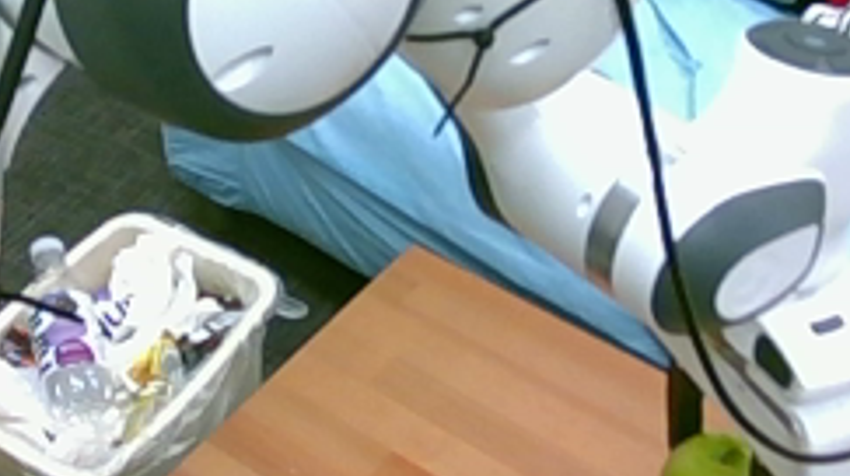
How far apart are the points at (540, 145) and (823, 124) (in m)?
0.141
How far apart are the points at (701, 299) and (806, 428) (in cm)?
13.6
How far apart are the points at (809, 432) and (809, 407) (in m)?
0.015
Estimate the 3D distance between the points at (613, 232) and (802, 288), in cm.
14.4
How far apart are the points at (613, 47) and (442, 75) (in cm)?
6.6
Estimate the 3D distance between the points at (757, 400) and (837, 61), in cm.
22.1
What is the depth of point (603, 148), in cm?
71.0
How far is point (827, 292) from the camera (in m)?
0.775
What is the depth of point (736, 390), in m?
0.843
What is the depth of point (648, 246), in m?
0.684
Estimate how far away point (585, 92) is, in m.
0.737
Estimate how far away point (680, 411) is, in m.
0.938
